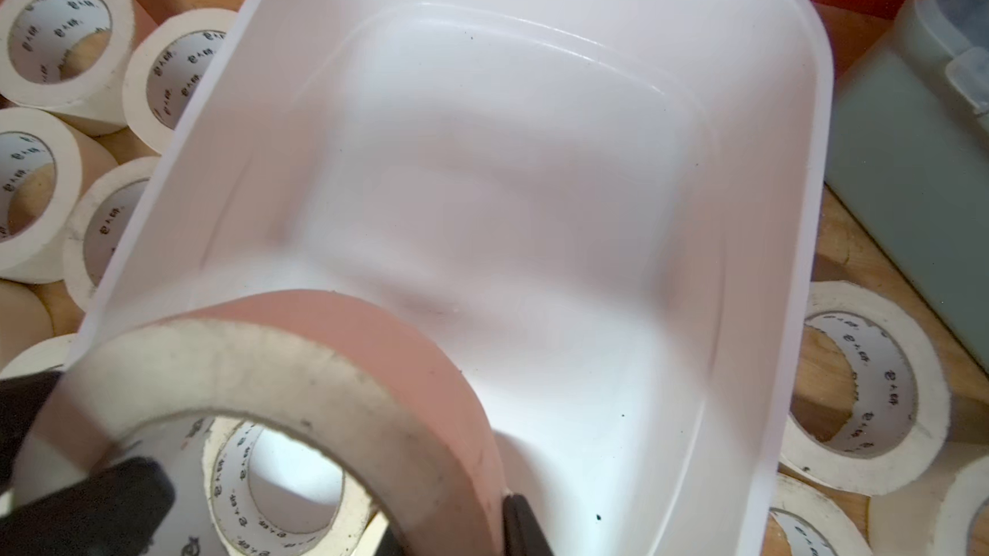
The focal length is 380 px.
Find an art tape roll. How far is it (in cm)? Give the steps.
Position in the image: (886, 444)
Edges: (855, 491), (890, 301)
Apparent size = √((890 - 855)² + (491 - 301)²) = 193 px
True size ≈ 11.1 cm
Depth = focal length · true size / apparent size = 380 · 11.1 / 193 = 21.9 cm
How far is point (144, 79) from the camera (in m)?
0.29
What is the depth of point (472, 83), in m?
0.31
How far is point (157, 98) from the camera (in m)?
0.29
